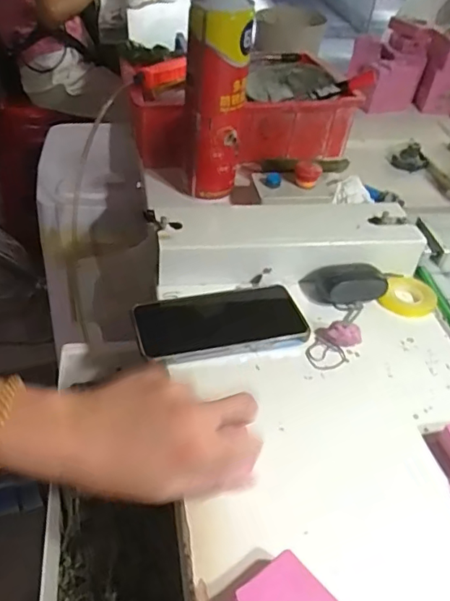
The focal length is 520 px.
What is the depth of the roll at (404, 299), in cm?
49.5
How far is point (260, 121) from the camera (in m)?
0.630
